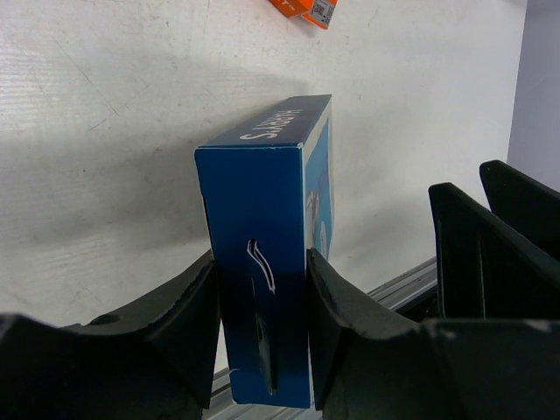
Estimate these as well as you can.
Q1. my fingertips and the blue boxed pack, less than 10 cm apart?
A1. yes

